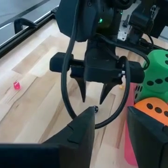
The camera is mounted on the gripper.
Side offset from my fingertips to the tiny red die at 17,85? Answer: Approximately 224 mm to the left.
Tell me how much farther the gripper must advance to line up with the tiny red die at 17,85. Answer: About 273 mm, forward only.
